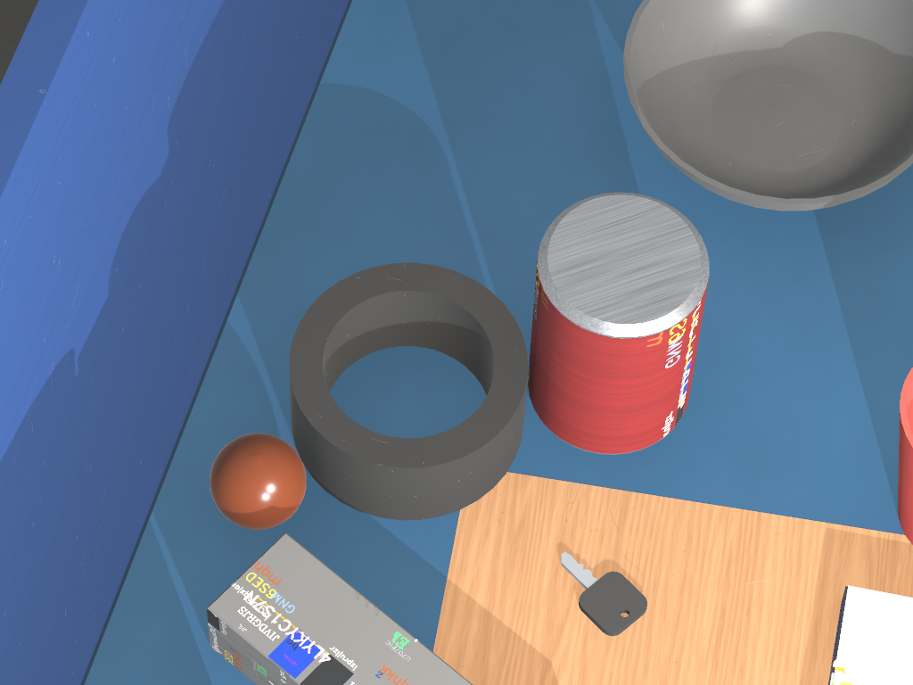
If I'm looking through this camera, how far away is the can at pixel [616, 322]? 4.6 ft
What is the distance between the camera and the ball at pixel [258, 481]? 4.7 ft
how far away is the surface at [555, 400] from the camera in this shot 4.8 ft
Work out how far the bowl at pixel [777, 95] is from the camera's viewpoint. 5.2 ft
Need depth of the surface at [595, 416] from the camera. 4.8 ft
